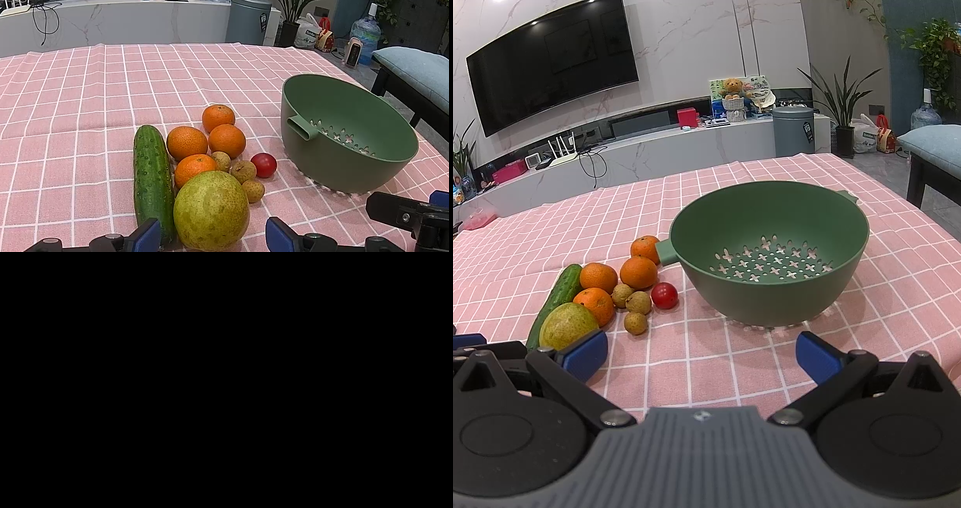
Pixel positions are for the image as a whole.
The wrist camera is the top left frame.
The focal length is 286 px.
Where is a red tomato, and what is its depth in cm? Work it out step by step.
Position in the image: (264, 165)
Endpoints: (260, 153), (269, 177)
Size in the image = √((269 - 260)² + (177 - 153)²) = 26 px
Physical size ≈ 2.8 cm
Depth = focal length × physical size / size in the image = 286 × 2.8 / 26 = 30.8 cm
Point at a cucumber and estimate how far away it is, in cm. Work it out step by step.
Position in the image: (152, 179)
Endpoints: (133, 187), (173, 186)
Size in the image = √((173 - 133)² + (187 - 186)²) = 40 px
Physical size ≈ 3.4 cm
Depth = focal length × physical size / size in the image = 286 × 3.4 / 40 = 24.3 cm
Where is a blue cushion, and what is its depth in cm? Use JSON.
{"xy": [441, 88], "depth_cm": 53.6}
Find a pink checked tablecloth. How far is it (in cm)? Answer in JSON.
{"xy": [20, 130], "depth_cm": 32.3}
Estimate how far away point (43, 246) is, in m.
0.084
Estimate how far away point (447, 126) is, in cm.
54.9
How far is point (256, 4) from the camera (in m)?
1.469
